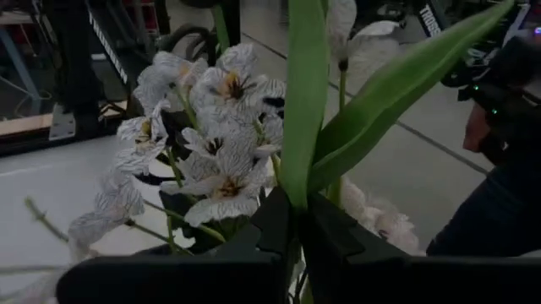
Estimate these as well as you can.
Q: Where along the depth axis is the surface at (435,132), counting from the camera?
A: 2.26 metres
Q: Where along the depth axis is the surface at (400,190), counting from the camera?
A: 1.72 metres
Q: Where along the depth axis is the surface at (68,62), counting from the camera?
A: 0.51 metres
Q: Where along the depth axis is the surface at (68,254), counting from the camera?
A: 0.39 metres
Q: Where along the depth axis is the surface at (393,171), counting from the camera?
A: 1.86 metres
